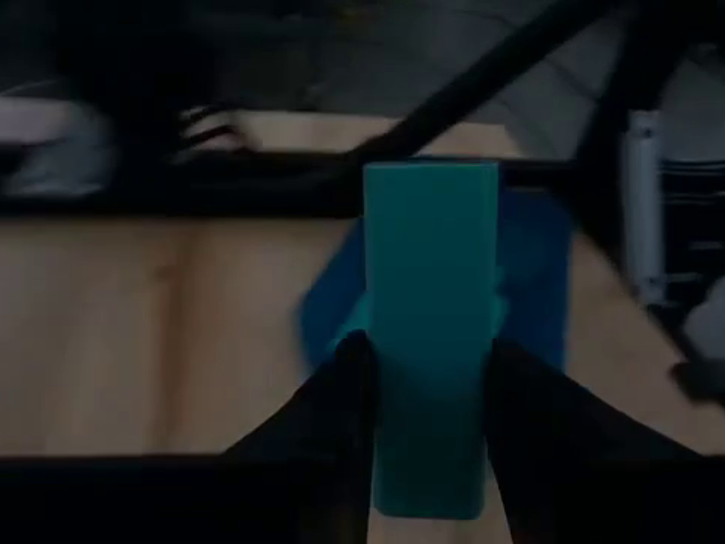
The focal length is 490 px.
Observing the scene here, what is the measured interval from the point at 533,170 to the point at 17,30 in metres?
3.114

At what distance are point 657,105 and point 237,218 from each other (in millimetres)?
344

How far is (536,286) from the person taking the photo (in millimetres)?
306

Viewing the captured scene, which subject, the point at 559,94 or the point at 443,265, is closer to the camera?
the point at 443,265

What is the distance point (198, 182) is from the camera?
1.247 ft

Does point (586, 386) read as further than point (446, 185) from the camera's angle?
Yes

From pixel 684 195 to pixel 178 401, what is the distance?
47.2 centimetres

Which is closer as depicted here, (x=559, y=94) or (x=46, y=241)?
(x=46, y=241)

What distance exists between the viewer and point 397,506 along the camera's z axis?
3.95 inches

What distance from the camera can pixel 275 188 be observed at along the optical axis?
0.391 m

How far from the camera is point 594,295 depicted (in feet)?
1.191

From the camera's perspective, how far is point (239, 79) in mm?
2415

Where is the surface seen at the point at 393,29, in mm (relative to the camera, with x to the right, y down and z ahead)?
(215, -1655, 3334)

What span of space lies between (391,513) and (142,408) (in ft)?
0.658

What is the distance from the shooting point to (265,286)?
336mm

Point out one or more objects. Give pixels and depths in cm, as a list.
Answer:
- cyan block [429,333]: 9.5 cm

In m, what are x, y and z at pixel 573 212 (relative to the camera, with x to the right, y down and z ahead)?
(0.194, -0.055, 0.439)

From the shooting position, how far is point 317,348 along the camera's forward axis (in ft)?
0.746
